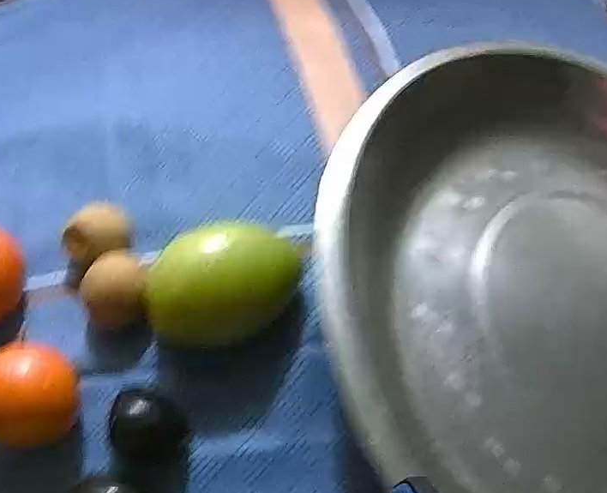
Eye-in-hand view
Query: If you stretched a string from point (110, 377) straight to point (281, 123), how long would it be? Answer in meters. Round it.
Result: 0.13
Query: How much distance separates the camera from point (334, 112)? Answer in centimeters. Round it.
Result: 23
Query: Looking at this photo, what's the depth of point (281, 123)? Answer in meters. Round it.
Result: 0.23
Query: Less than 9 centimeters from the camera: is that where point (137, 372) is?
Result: no
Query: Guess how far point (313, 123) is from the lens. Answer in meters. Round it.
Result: 0.23
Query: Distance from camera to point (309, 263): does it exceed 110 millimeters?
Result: yes
